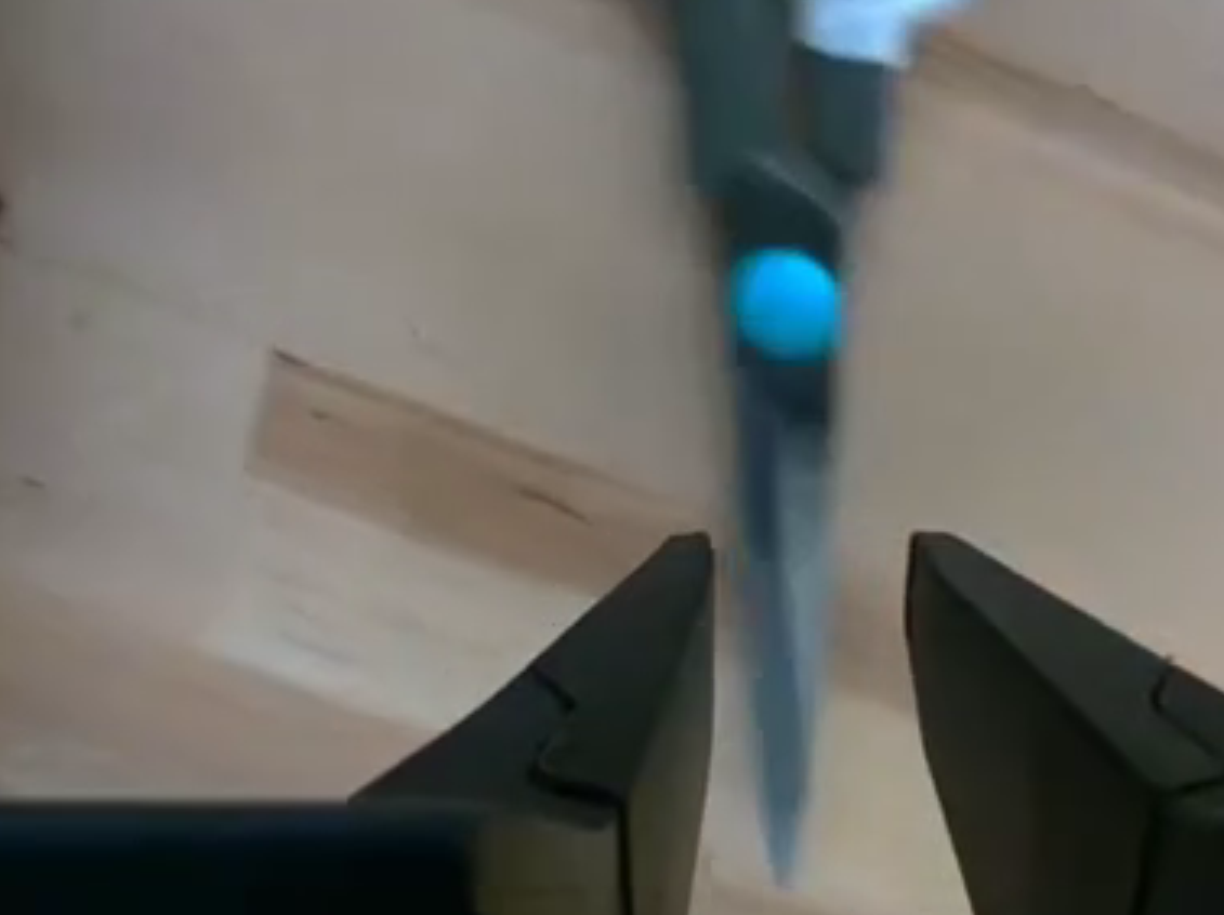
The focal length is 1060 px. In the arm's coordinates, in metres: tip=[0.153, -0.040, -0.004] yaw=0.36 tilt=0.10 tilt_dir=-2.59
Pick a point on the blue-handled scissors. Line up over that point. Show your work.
Blue-handled scissors: pixel (777, 183)
Going straight down, the gripper lands at: (819, 516)
Gap right in the image ≈ -0.006 m
Gap up in the image ≈ 0.039 m
Image right, in the arm's axes = (cos(yaw), sin(yaw)) = (cos(0.36), sin(0.36)) = (0.936, 0.352)
Image up, in the arm's axes = (-sin(yaw), cos(yaw)) = (-0.352, 0.936)
Move = gap right × image right + gap up × image up = -0.006 × (0.936, 0.352) + 0.039 × (-0.352, 0.936) = (-0.019, 0.034) m
Target = tip + move = (0.153, -0.040) + (-0.019, 0.034) = (0.134, -0.006) m
Distance to move = √((-0.019)² + 0.034²) = 0.039 m
Lined up already (within 0.02 m)? 0.039 ≥ 0.02, so no
